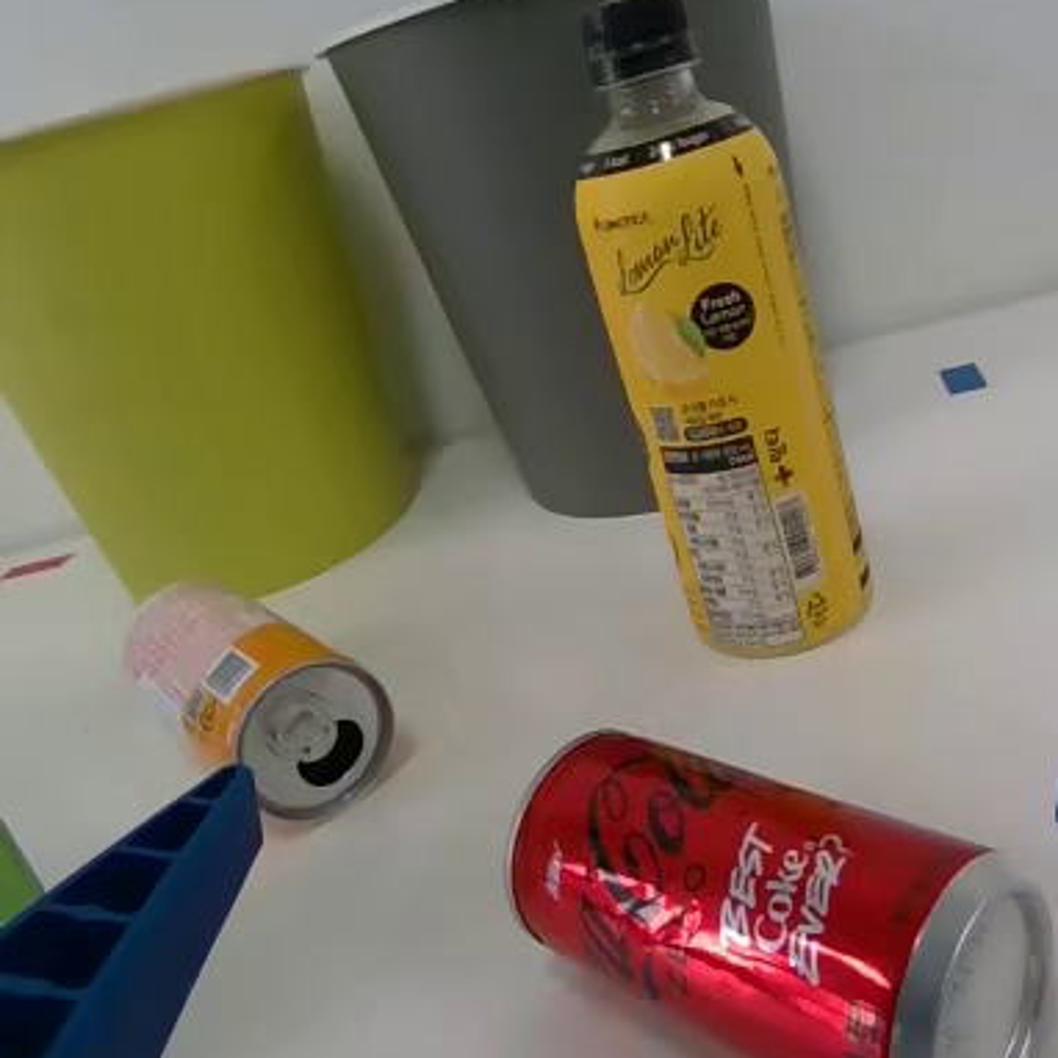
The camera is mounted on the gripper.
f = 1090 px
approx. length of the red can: 11.4 cm
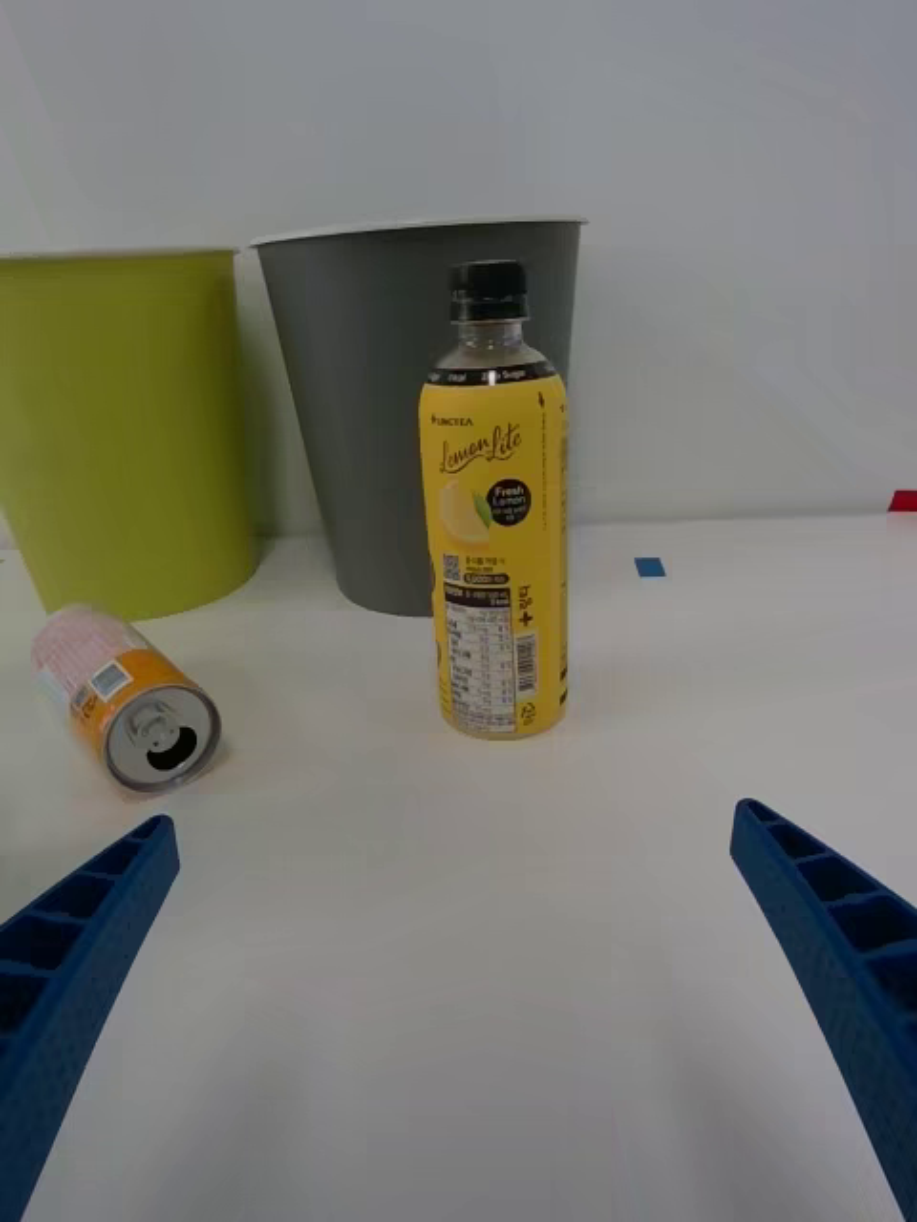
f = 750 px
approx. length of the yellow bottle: 20.6 cm
